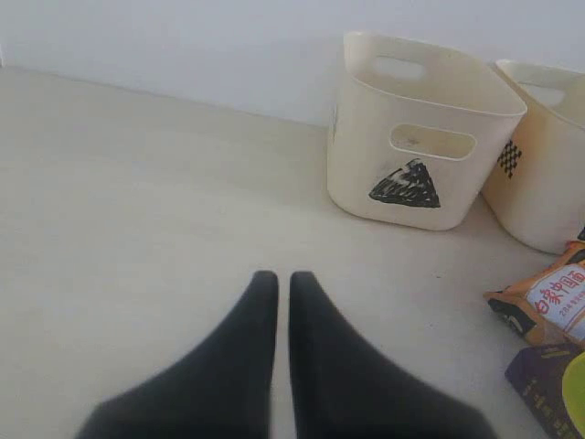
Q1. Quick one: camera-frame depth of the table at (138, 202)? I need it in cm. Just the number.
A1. 45.0

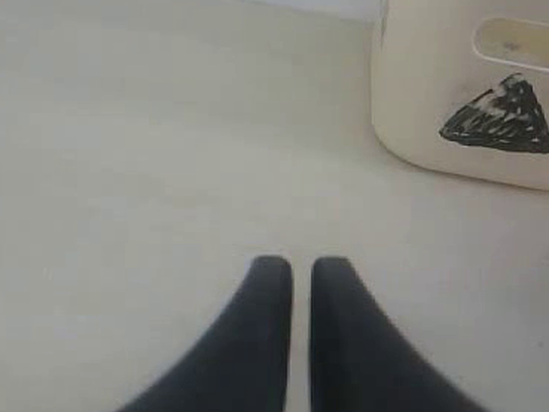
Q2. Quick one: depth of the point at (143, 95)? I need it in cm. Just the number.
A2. 51.4

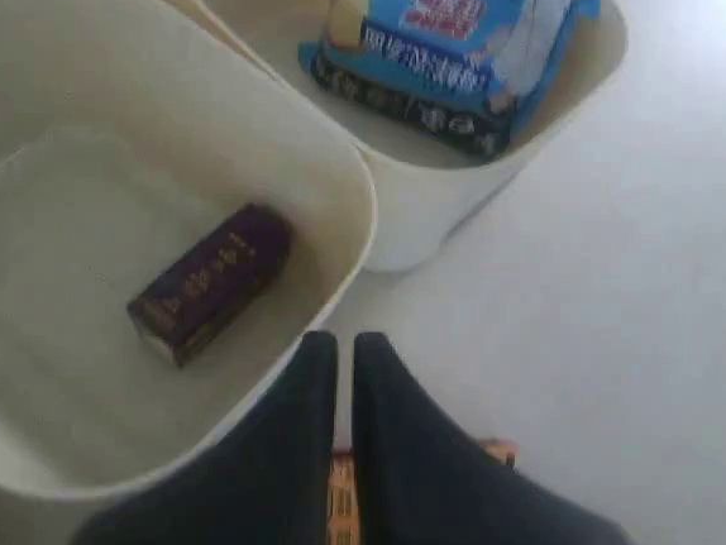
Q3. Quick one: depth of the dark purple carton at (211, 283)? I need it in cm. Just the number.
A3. 32.4

